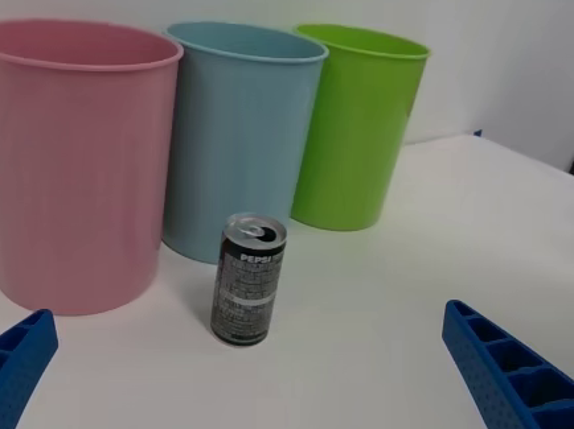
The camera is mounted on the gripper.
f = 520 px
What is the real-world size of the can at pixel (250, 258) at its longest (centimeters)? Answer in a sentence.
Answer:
End to end, the can at pixel (250, 258) spans about 11.0 centimeters.
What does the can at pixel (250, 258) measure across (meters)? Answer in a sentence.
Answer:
The can at pixel (250, 258) has a width of 0.050 meters.
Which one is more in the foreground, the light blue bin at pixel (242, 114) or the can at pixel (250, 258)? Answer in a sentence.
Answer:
Between the light blue bin at pixel (242, 114) and the can at pixel (250, 258), the one more in the foreground is the can.
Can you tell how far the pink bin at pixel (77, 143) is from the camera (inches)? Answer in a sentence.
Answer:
The distance from the camera to the pink bin at pixel (77, 143) is 14.9 inches.
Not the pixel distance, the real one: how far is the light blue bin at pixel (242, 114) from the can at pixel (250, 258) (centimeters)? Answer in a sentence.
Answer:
The estimated distance from the can at pixel (250, 258) to the light blue bin at pixel (242, 114) is 13.9 centimeters.
